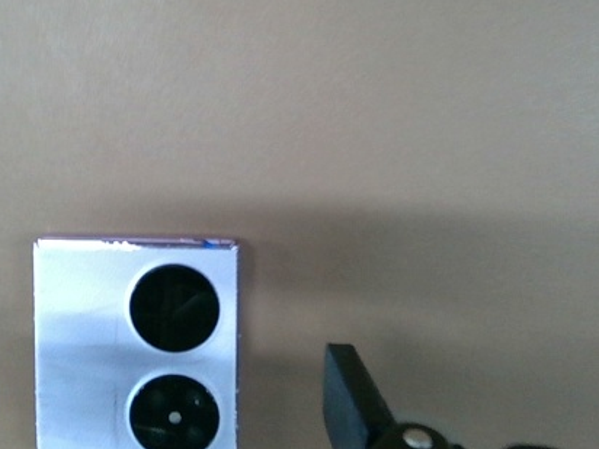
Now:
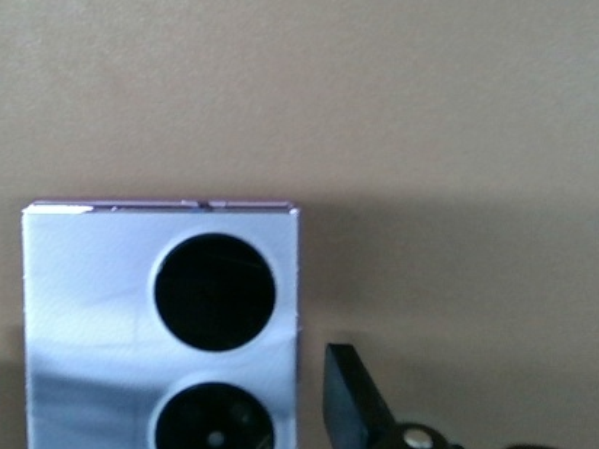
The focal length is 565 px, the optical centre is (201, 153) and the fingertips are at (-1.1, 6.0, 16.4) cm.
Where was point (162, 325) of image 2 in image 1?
[135, 332]
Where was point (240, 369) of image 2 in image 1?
[193, 366]
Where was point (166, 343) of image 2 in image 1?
[138, 345]
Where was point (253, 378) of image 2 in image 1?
[203, 372]
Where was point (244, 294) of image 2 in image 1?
[196, 309]
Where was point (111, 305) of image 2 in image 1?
[97, 316]
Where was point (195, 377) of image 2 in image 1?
[160, 370]
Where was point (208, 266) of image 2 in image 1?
[170, 288]
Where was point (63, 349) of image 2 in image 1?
[63, 347]
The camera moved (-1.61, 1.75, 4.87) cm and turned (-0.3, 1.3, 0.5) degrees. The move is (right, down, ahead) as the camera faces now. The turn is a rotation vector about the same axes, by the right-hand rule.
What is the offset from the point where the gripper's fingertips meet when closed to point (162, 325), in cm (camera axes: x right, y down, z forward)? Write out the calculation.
In image 1: (135, 332)
Lens distortion: small
With the camera's turn undone = (135, 332) rotated by (0.3, -1.3, -0.5) degrees = (124, 330)
Parallax in x = 124 - 162 = -38 px
Pixels from centre = 124 - 201 = -77 px
Depth = (focal length * move right - pixels from centre * move ahead) / parallax = (565 * (-1.61) - (-77) * 4.87) / (-38) = (-909.65 - (-374.99)) / (-38) = -534.66 / (-38) = 14.1 cm
Right of the camera = (x - centre x) * depth / focal length = (162 - 201) * 14.1 / 565 = -1.0 cm
Down from the camera = (y - centre y) * depth / focal length = (325 - 153) * 14.1 / 565 = 4.3 cm
From the fingertips = (right, down, depth) - fingertips = (-1.0, 4.3, 14.1) - (-1.1, 6.0, 16.4) = (0.1, -1.7, -2.3) cm
Would closing now pinch that exact spot? no
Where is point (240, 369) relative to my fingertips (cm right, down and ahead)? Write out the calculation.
In image 1: (193, 366)
Lens distortion: small
With the camera's turn undone = (193, 366) rotated by (0.3, -1.3, -0.5) degrees = (182, 363)
Parallax in x = 182 - 240 = -58 px
Pixels from centre = 182 - 201 = -19 px
Depth = (focal length * move right - pixels from centre * move ahead) / parallax = (565 * (-1.61) - (-19) * 4.87) / (-58) = (-909.65 - (-92.53)) / (-58) = -817.12 / (-58) = 14.1 cm
Right of the camera = (x - centre x) * depth / focal length = (240 - 201) * 14.1 / 565 = 1.0 cm
Down from the camera = (y - centre y) * depth / focal length = (369 - 153) * 14.1 / 565 = 5.4 cm
From the fingertips = (right, down, depth) - fingertips = (1.0, 5.4, 14.1) - (-1.1, 6.0, 16.4) = (2.1, -0.6, -2.3) cm
Would closing now pinch that exact spot? maybe
